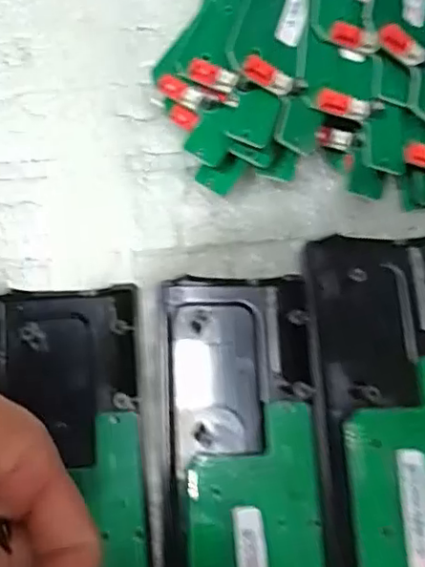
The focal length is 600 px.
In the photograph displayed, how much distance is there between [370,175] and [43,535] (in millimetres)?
212

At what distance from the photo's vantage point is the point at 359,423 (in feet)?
0.940

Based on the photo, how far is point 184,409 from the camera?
0.942 feet

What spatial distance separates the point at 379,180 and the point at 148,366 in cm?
14.4

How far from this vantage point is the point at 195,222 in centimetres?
30.2

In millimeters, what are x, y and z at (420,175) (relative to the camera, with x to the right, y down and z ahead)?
(102, -54, 308)

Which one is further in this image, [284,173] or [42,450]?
[284,173]

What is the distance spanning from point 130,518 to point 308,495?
75 millimetres

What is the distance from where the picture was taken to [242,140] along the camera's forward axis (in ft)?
0.876

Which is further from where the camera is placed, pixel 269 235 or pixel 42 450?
pixel 269 235

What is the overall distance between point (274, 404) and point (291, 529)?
4.9 cm

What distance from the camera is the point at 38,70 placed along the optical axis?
30.2 centimetres

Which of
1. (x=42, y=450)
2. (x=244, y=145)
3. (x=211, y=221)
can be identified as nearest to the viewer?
(x=42, y=450)

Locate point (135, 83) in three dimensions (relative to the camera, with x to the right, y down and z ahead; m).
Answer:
(-0.040, -0.106, 0.306)

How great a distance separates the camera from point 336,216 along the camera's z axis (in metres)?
0.312

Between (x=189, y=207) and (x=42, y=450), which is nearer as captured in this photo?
(x=42, y=450)

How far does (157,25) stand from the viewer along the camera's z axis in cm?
31.5

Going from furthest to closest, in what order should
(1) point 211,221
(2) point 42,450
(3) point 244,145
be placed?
1. (1) point 211,221
2. (3) point 244,145
3. (2) point 42,450

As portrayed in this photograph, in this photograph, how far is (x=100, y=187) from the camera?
297 mm

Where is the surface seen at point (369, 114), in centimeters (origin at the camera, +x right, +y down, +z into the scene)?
(7.2, -7.8, 28.0)

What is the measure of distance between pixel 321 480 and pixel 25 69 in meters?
0.243

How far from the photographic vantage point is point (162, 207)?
0.987 ft

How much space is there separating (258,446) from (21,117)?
19.6 centimetres
